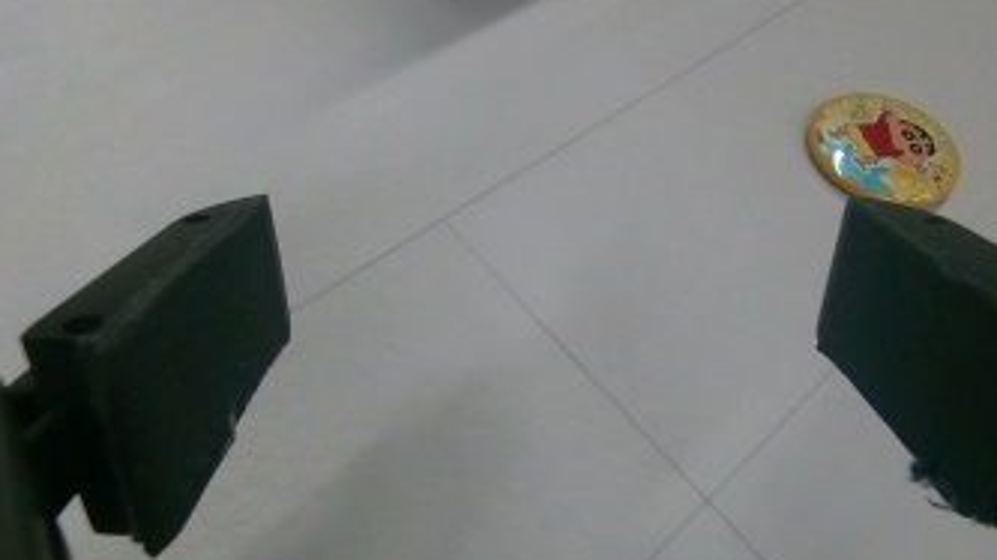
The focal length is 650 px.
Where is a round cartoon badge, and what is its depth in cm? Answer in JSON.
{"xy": [881, 148], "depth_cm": 18.8}
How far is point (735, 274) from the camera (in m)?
0.170
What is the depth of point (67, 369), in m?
0.063
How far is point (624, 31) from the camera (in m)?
0.215
